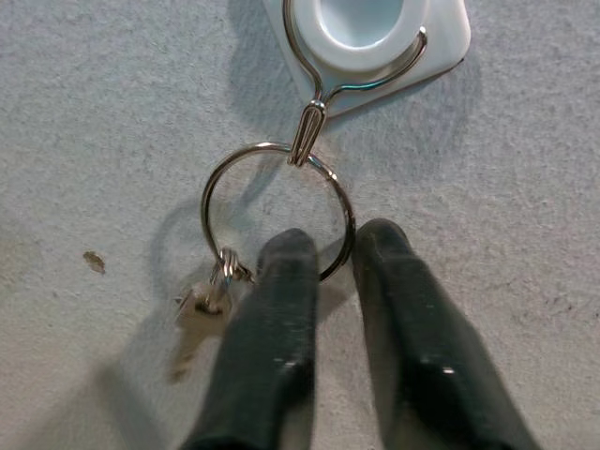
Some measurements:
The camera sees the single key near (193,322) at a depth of 126 mm.
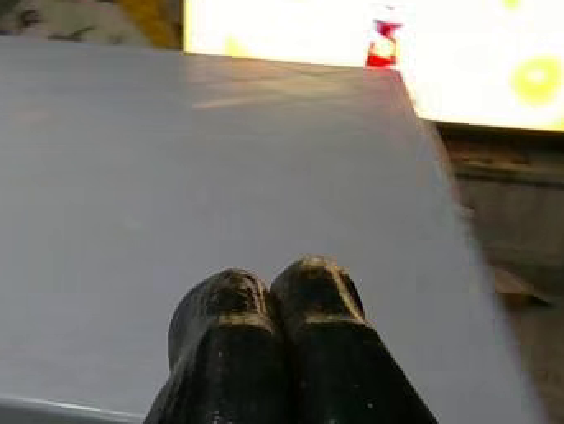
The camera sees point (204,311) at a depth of 81 mm.
